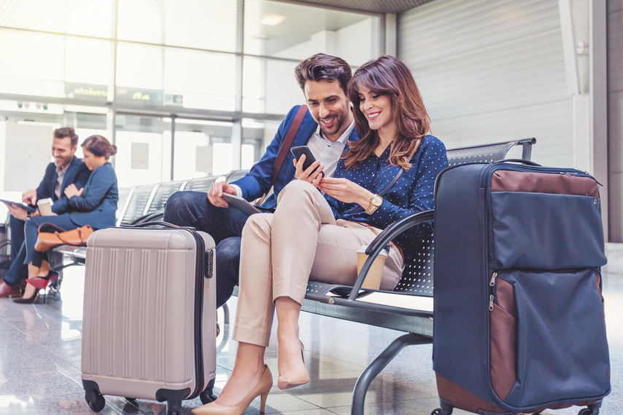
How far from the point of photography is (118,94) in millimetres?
10178

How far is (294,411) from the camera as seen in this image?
7.27 feet

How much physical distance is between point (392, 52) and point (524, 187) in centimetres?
1061

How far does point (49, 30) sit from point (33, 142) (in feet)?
5.05

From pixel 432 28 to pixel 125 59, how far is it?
4867 millimetres

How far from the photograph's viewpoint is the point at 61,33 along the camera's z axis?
9.76 meters

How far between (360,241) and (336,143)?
0.68 meters

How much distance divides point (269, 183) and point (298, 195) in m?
0.83

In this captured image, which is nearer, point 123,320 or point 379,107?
point 123,320

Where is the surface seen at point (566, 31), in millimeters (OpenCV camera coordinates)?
(2932, -2021, 8423)

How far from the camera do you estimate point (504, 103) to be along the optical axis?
10.4m

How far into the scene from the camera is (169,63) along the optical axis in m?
10.5

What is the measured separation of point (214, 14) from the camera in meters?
10.9

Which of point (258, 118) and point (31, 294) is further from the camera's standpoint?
point (258, 118)

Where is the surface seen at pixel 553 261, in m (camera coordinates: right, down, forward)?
(0.62, 0.14, 1.91)

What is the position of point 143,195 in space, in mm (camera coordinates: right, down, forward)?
(-1578, -117, 6799)

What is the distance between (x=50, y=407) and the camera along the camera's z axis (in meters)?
2.18

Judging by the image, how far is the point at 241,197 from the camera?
8.64 ft

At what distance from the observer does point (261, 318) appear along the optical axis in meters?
2.08

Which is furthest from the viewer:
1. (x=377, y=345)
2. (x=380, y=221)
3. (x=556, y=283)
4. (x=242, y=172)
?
(x=242, y=172)

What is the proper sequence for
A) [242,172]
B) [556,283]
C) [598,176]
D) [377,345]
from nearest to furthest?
1. [556,283]
2. [377,345]
3. [242,172]
4. [598,176]

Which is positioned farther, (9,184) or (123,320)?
(9,184)

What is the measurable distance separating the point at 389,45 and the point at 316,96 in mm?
9818
